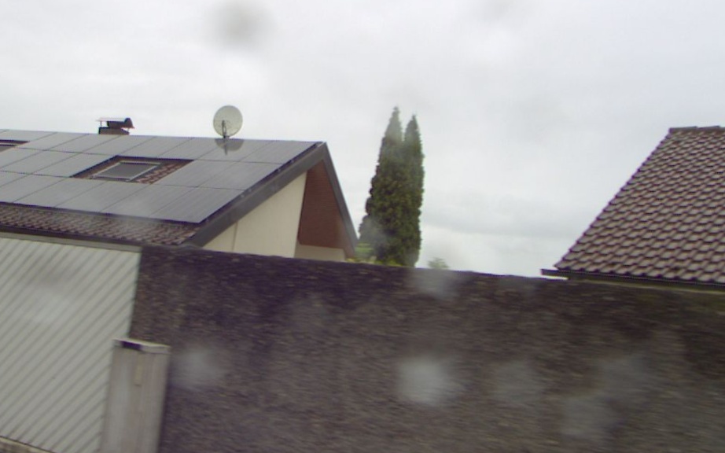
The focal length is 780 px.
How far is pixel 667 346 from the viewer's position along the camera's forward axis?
401cm

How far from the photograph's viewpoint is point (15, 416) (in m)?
5.98

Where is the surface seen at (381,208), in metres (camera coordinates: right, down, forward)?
(0.31, -0.32, 14.93)

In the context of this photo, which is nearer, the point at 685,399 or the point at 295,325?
the point at 685,399

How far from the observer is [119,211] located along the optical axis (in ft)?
47.6

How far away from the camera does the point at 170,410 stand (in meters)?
5.02

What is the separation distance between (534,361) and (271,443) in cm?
163

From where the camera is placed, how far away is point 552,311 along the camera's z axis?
422 centimetres

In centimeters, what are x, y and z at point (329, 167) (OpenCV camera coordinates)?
(-85, -135, 1901)

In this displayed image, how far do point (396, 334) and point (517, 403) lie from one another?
76cm

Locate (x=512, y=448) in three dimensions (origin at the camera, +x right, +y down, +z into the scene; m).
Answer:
(0.77, 1.12, 4.14)

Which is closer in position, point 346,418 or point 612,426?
point 612,426

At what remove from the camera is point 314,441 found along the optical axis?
15.1ft

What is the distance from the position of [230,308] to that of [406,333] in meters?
1.20

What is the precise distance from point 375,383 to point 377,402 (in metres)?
0.10

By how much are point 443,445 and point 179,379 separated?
6.06 feet

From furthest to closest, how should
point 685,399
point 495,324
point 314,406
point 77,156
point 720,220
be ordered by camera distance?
point 77,156 > point 720,220 > point 314,406 > point 495,324 > point 685,399

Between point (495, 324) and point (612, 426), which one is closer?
point (612, 426)

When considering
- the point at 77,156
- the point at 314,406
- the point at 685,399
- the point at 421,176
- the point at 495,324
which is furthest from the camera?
the point at 77,156

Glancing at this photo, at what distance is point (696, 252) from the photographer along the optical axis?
1233 centimetres

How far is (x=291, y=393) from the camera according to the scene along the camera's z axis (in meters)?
4.71

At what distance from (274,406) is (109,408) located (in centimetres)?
140

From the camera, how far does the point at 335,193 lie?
1970cm
